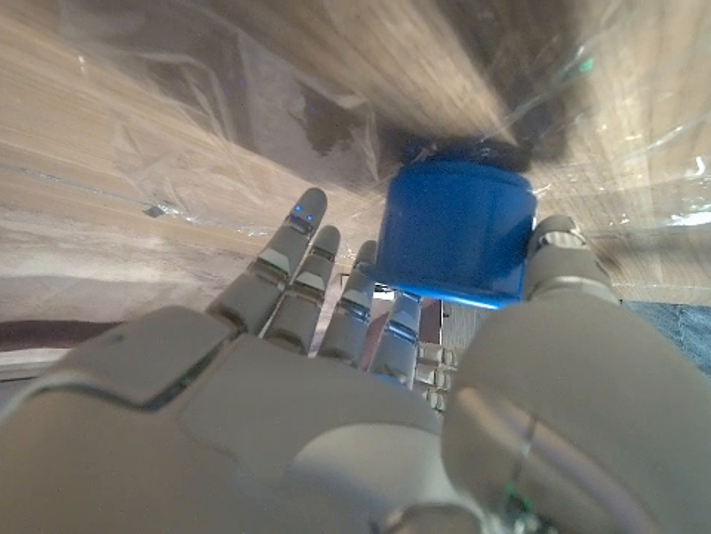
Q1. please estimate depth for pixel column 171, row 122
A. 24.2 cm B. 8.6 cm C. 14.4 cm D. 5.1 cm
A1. C

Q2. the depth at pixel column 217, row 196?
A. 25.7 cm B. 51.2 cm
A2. A

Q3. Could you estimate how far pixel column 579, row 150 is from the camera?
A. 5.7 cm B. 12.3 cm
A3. B

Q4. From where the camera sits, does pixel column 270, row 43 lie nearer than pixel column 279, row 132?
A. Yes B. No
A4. A

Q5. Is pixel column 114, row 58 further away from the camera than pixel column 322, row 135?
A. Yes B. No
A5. B

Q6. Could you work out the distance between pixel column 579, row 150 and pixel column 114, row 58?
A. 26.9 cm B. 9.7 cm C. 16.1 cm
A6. C

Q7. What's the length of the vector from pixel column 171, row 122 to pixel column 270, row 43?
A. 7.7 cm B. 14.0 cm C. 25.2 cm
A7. A

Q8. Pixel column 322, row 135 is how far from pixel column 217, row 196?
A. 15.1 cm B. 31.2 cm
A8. A

